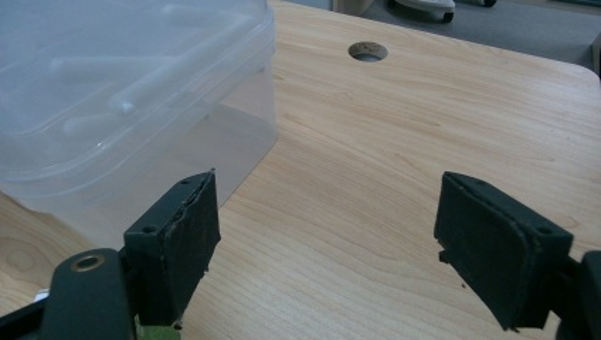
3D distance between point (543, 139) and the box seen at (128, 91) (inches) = 13
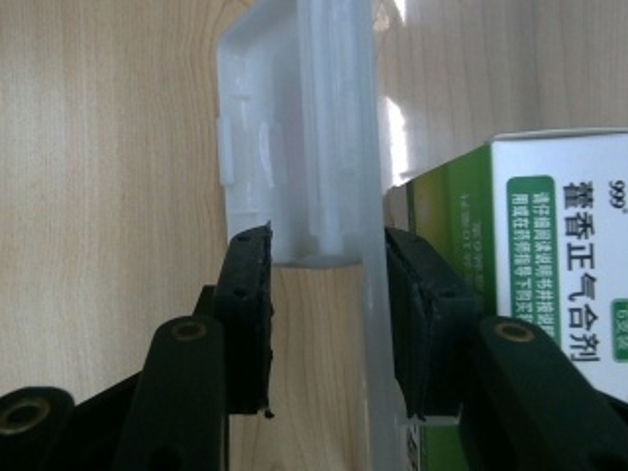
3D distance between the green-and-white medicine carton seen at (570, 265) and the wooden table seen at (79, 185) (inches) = 7
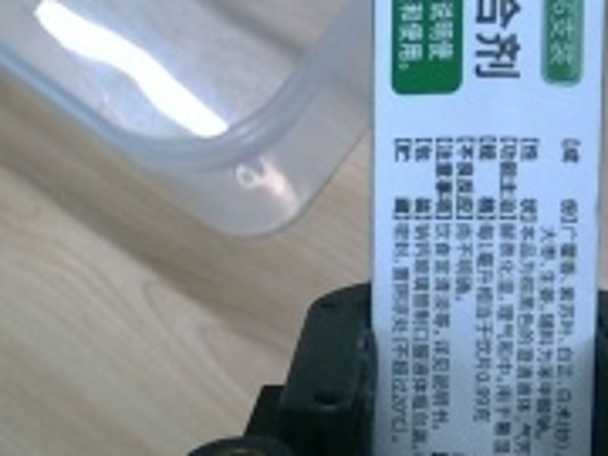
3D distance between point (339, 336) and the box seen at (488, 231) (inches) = 1
